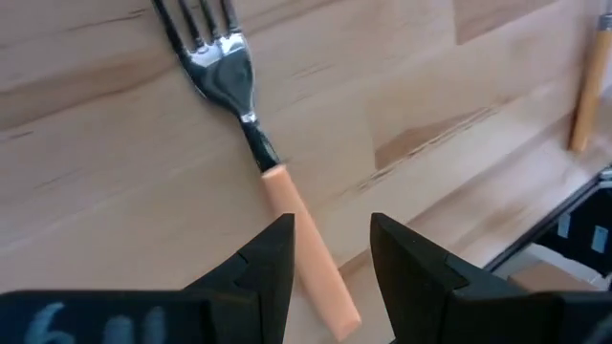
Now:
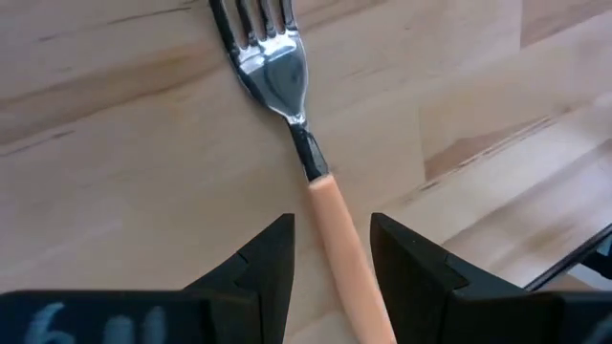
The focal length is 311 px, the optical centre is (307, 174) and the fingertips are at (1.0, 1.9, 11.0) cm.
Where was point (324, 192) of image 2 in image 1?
[277, 181]
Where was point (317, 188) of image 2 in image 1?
[270, 178]
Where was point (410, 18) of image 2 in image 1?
[350, 19]
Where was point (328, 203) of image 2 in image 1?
[281, 191]
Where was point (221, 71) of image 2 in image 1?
[172, 73]
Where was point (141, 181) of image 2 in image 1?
[103, 174]
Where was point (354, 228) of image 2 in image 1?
[308, 214]
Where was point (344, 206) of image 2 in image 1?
[297, 194]
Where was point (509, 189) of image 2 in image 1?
[460, 174]
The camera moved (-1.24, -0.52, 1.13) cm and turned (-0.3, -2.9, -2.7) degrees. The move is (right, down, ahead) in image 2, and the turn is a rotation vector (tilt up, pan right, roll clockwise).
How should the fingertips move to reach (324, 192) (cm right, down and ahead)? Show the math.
In image 1: (277, 181)
Lens distortion: small
Without the rotation = (277, 181) rotated by (0.3, 2.9, 2.7) degrees = (293, 178)
Shift in x = 293 - 324 = -31 px
Pixels from centre = 293 - 307 = -14 px
Depth = (focal length * move right - pixels from centre * move ahead) / shift = (311 * (-1.24) - (-14) * 1.13) / (-31) = (-385.64 - (-15.82)) / (-31) = -369.82 / (-31) = 11.9 cm
Right of the camera = (x - centre x) * depth / focal length = (324 - 307) * 11.9 / 311 = 0.7 cm
Down from the camera = (y - centre y) * depth / focal length = (192 - 174) * 11.9 / 311 = 0.7 cm
Offset = (right, down, depth) - fingertips = (0.7, 0.7, 11.9) - (1.0, 1.9, 11.0) = (-0.3, -1.2, 0.9) cm
Between the fingers? maybe
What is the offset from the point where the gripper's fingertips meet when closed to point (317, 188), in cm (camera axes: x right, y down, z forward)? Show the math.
In image 1: (270, 178)
Lens distortion: small
Without the rotation = (270, 178) rotated by (0.3, 2.9, 2.7) degrees = (286, 175)
Shift in x = 286 - 317 = -31 px
Pixels from centre = 286 - 307 = -21 px
Depth = (focal length * move right - pixels from centre * move ahead) / shift = (311 * (-1.24) - (-21) * 1.13) / (-31) = (-385.64 - (-23.73)) / (-31) = -361.91 / (-31) = 11.7 cm
Right of the camera = (x - centre x) * depth / focal length = (317 - 307) * 11.7 / 311 = 0.4 cm
Down from the camera = (y - centre y) * depth / focal length = (188 - 174) * 11.7 / 311 = 0.5 cm
Offset = (right, down, depth) - fingertips = (0.4, 0.5, 11.7) - (1.0, 1.9, 11.0) = (-0.6, -1.4, 0.7) cm
Between the fingers? maybe
